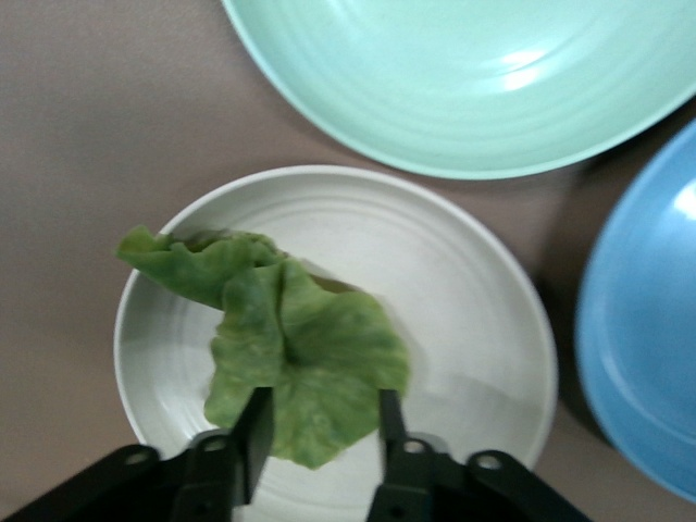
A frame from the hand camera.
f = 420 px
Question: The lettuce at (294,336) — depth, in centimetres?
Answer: 18.5 cm.

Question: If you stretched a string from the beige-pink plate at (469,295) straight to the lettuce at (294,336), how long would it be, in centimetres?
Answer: They're about 7.7 cm apart.

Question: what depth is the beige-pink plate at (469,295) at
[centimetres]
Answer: 17.8 cm or so.

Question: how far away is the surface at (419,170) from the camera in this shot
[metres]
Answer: That's 0.159 m.

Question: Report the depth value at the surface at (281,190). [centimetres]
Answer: 17.0 cm from the camera.

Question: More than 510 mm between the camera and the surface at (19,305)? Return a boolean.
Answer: false

